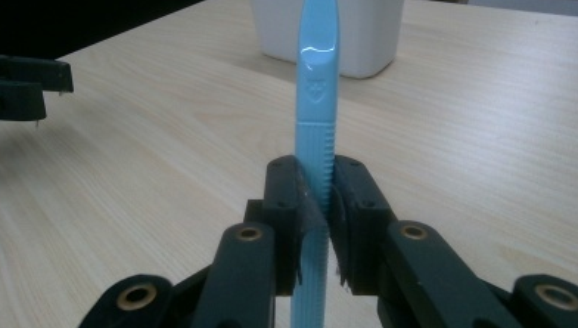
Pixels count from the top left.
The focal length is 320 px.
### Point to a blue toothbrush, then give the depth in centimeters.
<314, 95>, 7.7 centimeters

